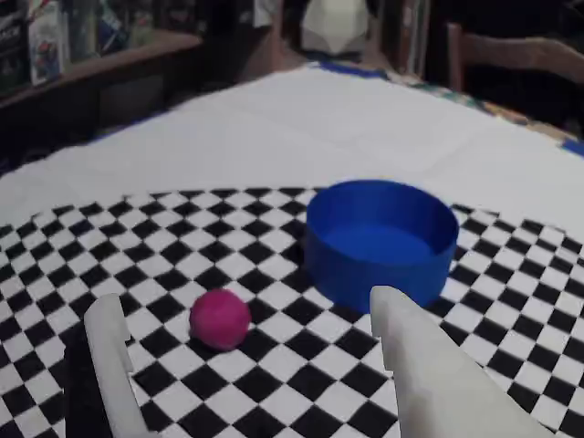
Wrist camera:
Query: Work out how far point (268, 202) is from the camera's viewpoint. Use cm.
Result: Roughly 39.9 cm.
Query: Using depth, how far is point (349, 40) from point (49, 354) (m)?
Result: My estimate is 1.169 m.
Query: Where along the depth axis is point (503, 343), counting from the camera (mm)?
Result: About 280 mm from the camera.
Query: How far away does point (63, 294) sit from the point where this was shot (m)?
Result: 0.289 m or so.
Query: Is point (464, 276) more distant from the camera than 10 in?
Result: yes
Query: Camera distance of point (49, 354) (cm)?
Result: Approximately 24.3 cm.
